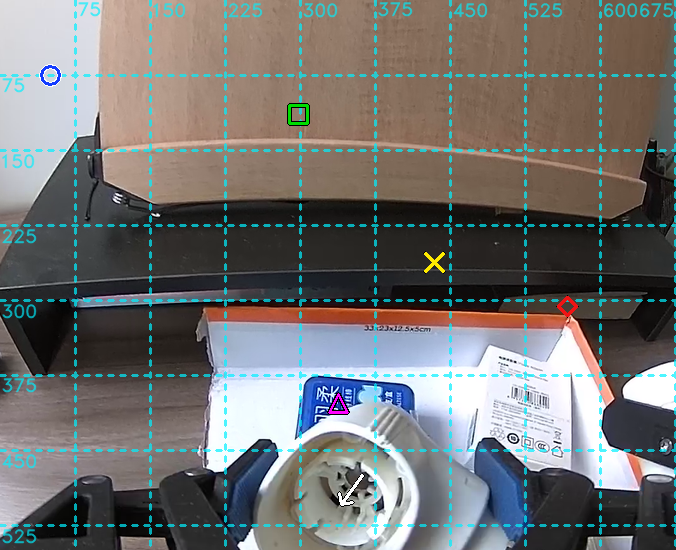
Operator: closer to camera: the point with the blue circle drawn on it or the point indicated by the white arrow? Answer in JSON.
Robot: {"estimate": "point indicated by the white arrow"}
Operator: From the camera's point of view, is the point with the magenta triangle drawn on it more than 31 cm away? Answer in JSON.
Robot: {"estimate": false}
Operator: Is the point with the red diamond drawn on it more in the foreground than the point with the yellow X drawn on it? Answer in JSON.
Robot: {"estimate": false}
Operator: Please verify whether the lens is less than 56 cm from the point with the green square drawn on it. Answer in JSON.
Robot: {"estimate": true}
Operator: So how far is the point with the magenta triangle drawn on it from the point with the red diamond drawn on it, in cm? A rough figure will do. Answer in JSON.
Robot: {"estimate_cm": 21}
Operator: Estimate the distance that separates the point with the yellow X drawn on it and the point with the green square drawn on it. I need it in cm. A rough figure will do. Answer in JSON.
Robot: {"estimate_cm": 12}
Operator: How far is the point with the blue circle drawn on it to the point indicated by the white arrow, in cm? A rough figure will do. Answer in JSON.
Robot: {"estimate_cm": 42}
